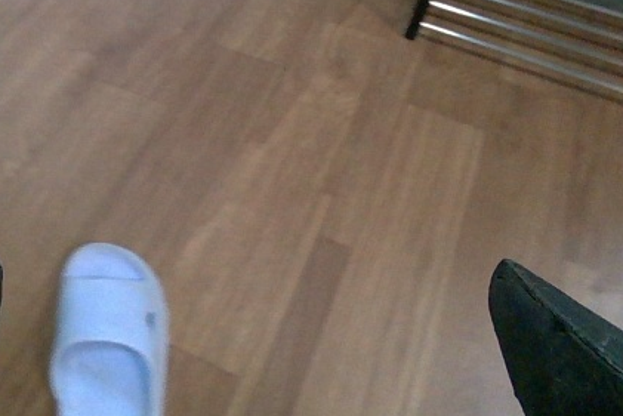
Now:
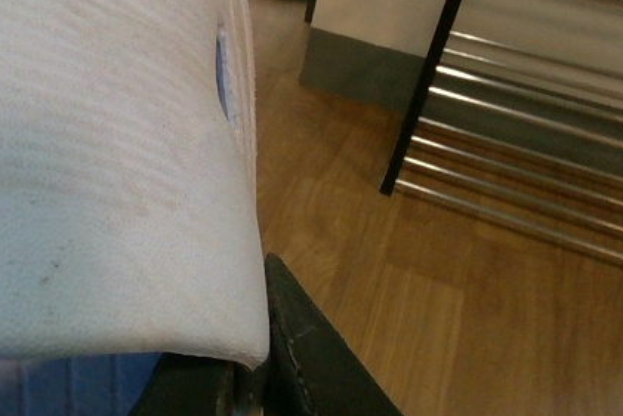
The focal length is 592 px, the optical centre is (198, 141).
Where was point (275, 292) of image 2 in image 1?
on the gripper
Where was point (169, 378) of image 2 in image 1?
on the gripper
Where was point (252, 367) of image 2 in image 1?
on the gripper
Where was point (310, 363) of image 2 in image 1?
on the gripper
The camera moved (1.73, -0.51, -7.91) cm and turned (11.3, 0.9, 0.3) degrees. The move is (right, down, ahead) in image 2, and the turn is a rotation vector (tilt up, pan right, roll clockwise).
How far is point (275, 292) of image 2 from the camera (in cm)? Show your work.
Same point in image 1: it moves with the camera, so can't triangulate
Estimated depth ~ 7.8 cm
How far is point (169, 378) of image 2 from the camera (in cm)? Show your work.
Same point in image 1: it moves with the camera, so can't triangulate
Estimated depth ~ 6.5 cm
